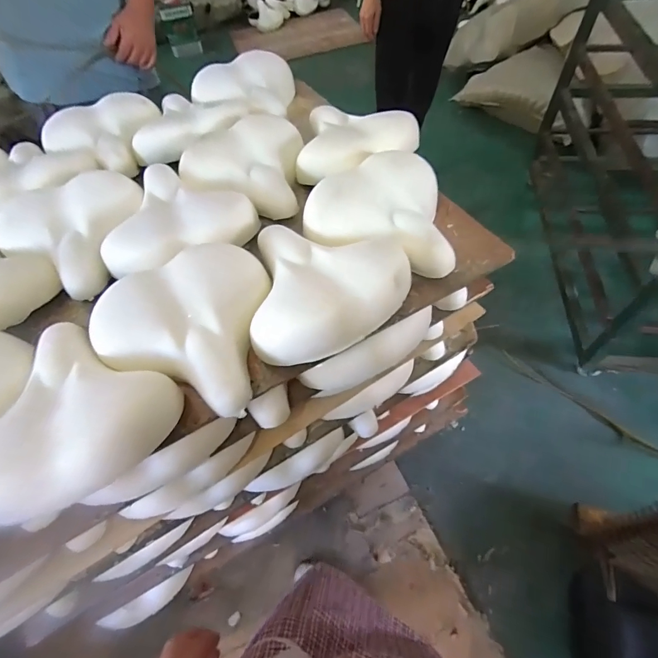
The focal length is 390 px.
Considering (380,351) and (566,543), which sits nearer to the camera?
(380,351)

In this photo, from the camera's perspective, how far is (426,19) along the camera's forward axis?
1405 mm

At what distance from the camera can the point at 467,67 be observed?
2.361 meters

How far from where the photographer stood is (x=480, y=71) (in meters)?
2.339

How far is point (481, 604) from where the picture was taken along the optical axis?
3.527ft

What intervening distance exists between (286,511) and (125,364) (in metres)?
0.678

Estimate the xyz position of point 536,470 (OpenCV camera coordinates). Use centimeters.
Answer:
(67.1, 45.7, 125.8)

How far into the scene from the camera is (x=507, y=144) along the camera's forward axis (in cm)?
226.7

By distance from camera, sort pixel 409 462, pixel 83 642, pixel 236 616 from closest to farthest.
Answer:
pixel 83 642 → pixel 236 616 → pixel 409 462

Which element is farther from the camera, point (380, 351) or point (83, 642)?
point (83, 642)

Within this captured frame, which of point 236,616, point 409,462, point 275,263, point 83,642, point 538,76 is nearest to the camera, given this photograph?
point 275,263

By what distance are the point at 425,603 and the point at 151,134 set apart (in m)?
1.335

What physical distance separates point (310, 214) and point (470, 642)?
1.160m

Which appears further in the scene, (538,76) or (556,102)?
(538,76)

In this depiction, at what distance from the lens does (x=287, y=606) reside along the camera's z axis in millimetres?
608

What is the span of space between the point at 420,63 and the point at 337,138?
42.98 inches

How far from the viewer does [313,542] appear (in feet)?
3.843

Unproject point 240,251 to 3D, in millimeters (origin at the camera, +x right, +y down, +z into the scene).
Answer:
(-134, -117, 589)

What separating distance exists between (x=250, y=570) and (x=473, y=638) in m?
0.633

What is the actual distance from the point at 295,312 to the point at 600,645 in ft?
3.246

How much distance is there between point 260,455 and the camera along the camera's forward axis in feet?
2.297

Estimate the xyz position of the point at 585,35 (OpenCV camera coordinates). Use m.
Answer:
(0.959, -1.095, 1.454)

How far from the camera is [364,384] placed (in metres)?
0.744
